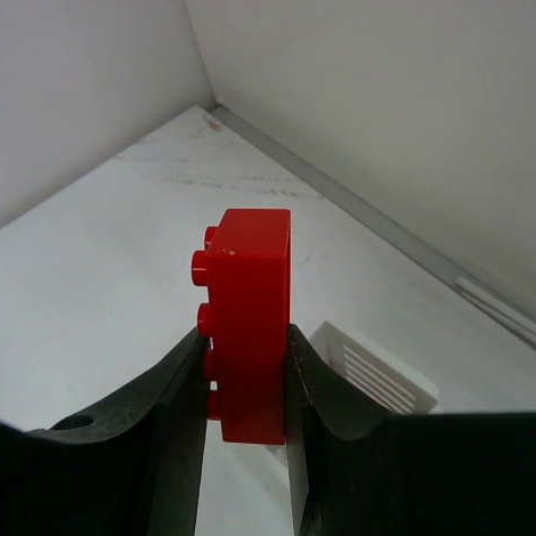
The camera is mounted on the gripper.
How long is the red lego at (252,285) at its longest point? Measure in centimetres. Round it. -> 7 centimetres
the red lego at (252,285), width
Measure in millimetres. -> 26 millimetres
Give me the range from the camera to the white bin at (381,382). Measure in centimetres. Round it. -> 26 centimetres
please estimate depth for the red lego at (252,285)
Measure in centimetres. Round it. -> 11 centimetres
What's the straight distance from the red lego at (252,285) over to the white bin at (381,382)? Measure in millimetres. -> 177 millimetres
